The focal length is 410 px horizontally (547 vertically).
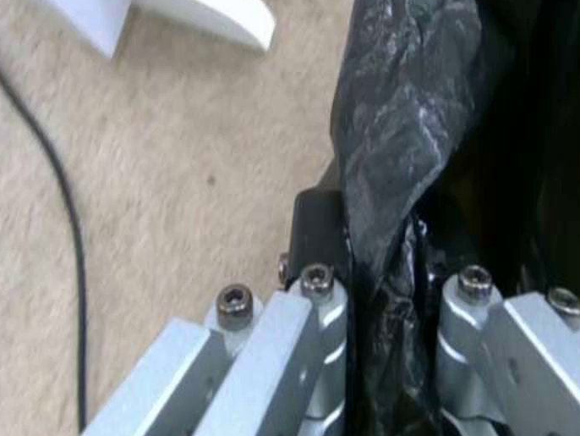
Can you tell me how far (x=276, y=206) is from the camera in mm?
375

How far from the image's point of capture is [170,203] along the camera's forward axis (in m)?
0.388

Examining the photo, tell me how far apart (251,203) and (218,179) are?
0.035m

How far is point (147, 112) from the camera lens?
1.313ft

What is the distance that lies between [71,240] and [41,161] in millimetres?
67

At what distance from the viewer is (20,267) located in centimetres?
40.0

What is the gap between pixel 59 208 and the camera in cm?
40.1

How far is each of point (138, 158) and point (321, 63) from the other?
184 mm

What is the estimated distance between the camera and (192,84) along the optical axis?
39.7cm

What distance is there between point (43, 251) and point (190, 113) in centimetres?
16.2

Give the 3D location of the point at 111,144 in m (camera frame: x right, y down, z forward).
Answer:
(-0.167, -0.052, 0.401)

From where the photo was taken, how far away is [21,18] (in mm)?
430

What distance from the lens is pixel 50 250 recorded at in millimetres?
398

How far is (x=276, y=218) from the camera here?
0.374m

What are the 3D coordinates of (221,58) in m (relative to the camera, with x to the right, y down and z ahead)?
(-0.065, -0.114, 0.396)

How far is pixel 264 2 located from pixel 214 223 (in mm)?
168

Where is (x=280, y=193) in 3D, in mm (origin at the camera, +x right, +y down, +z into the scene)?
(-8, -17, 376)

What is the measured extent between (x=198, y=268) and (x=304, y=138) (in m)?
0.130
